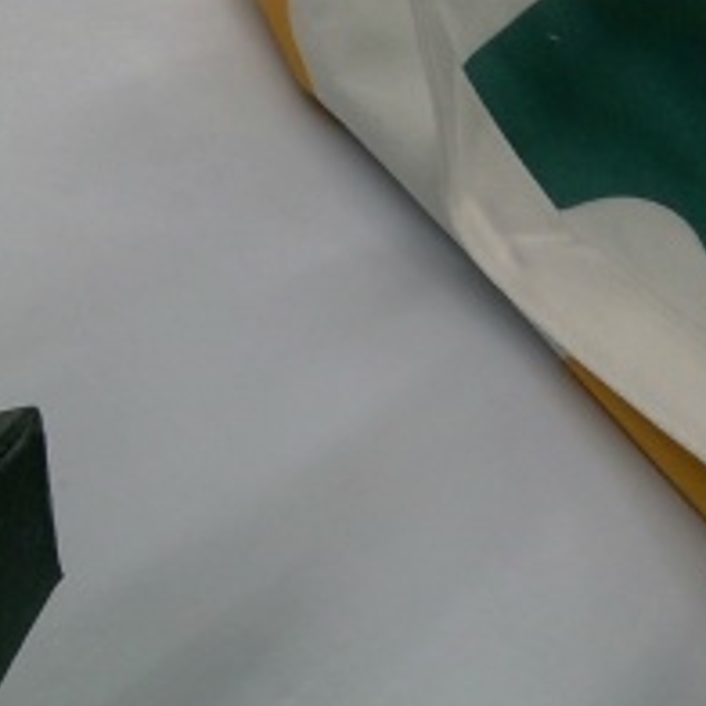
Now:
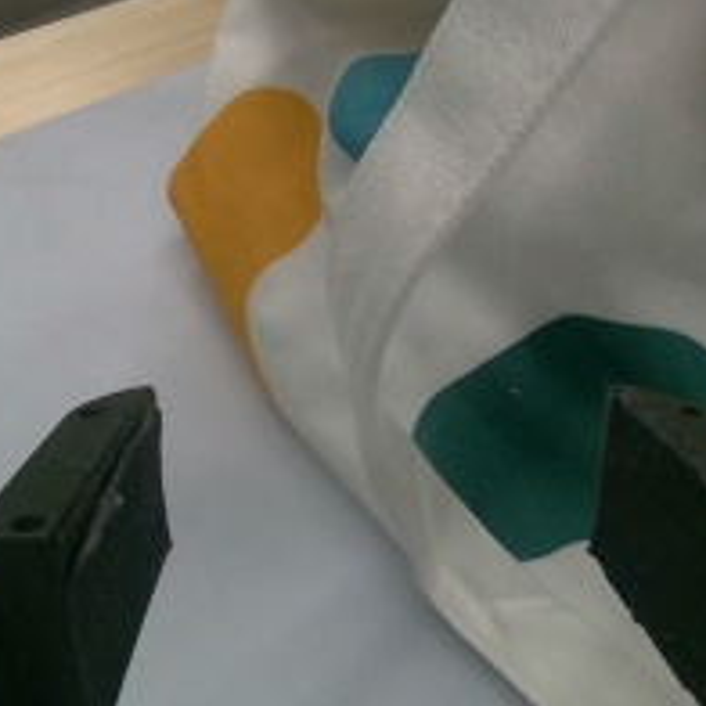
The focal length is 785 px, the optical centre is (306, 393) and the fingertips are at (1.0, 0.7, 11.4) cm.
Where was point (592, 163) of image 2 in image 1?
out of view
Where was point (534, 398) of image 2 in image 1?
[578, 43]
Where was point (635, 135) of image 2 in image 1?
out of view
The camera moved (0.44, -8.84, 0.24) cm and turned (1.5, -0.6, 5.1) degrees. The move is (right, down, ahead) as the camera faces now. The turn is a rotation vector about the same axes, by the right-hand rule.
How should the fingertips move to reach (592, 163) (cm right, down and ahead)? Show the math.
In image 1: out of view, so can't triangulate
Depth by eye: about 15.4 cm
Right of the camera = (x - centre x) * depth / focal length = (592 - 306) * 15.4 / 785 = 5.6 cm
Down from the camera = (y - centre y) * depth / focal length = (163 - 393) * 15.4 / 785 = -4.5 cm
Offset = (right, down, depth) - fingertips = (5.6, -4.5, 15.4) - (1.0, 0.7, 11.4) = (4.6, -5.2, 4.0) cm
Between the fingers? no
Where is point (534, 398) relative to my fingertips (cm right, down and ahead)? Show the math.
In image 1: (578, 43)
Lens distortion: small
Corrected for the turn = (578, 43) rotated by (-1.5, 0.6, -5.1) degrees = (553, 43)
Shift in y = 43 - 398 = -355 px
Pixels from centre = 43 - 393 = -350 px
Depth = (focal length * move down - pixels from centre * move ahead) / shift = (785 * (-8.84) - (-350) * 0.24) / (-355) = (-6939.4 - (-84)) / (-355) = -6855.4 / (-355) = 19.3 cm
Right of the camera = (x - centre x) * depth / focal length = (534 - 306) * 19.3 / 785 = 5.6 cm
Down from the camera = (y - centre y) * depth / focal length = (398 - 393) * 19.3 / 785 = 0.1 cm
Offset = (right, down, depth) - fingertips = (5.6, 0.1, 19.3) - (1.0, 0.7, 11.4) = (4.6, -0.6, 7.9) cm
Between the fingers? no
